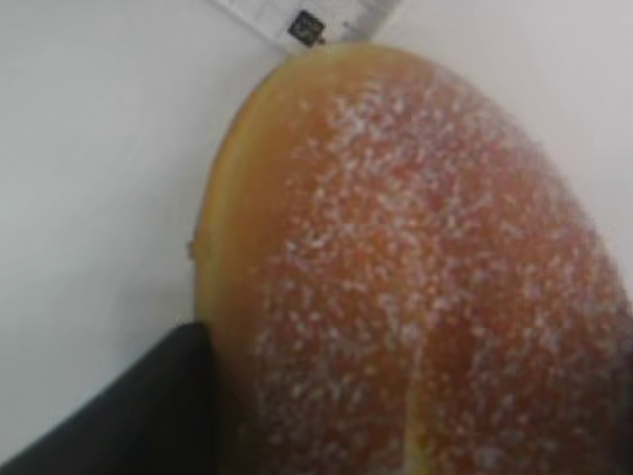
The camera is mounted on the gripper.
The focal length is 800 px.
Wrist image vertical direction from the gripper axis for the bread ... up
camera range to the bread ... 10 centimeters
